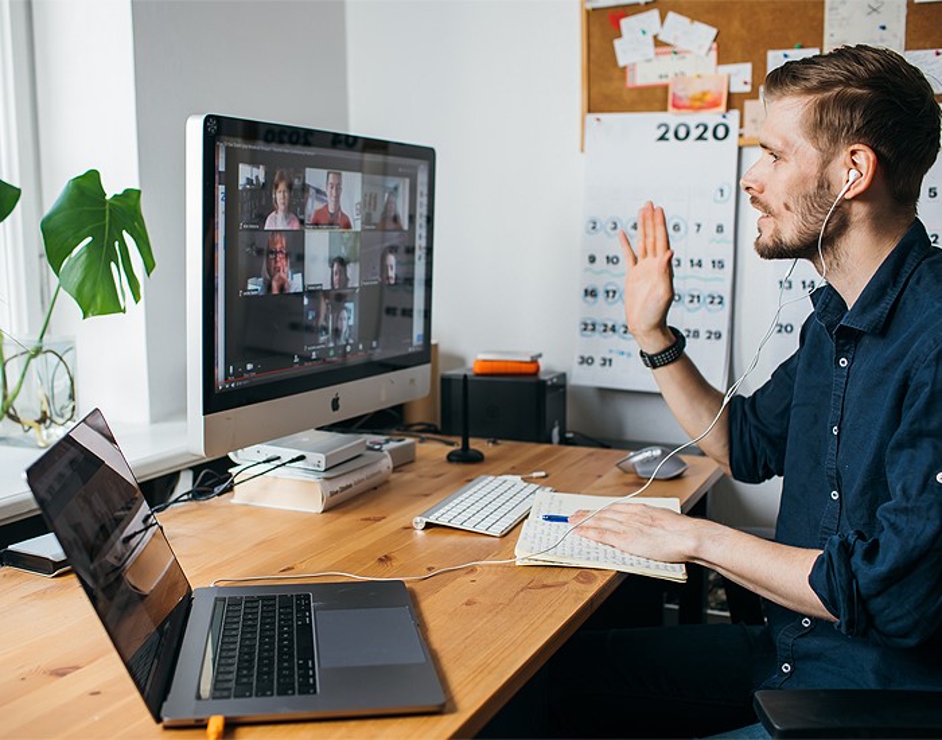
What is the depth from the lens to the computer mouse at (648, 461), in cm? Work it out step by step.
Edge pixels: (617, 463), (687, 465)
Actual size parallel to the image plane ≈ 13.1 cm
Size in pixels = √((687 - 617)² + (465 - 463)²) = 70 px
Focal length ≈ 1010 px
Depth = focal length × actual size / size in pixels = 1010 × 13.1 / 70 = 189.0 cm
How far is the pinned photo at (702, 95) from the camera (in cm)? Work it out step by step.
Edge pixels: (667, 93), (728, 93)
Actual size parallel to the image plane ≈ 13.6 cm
Size in pixels = 728 - 667 = 61 px
Depth = focal length × actual size / size in pixels = 1010 × 13.6 / 61 = 225.2 cm
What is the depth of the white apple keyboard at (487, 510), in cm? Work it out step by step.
Edge pixels: (412, 524), (545, 490)
Actual size parallel to the image plane ≈ 22.3 cm
Size in pixels = √((545 - 412)² + (524 - 490)²) = 137 px
Depth = focal length × actual size / size in pixels = 1010 × 22.3 / 137 = 164.4 cm
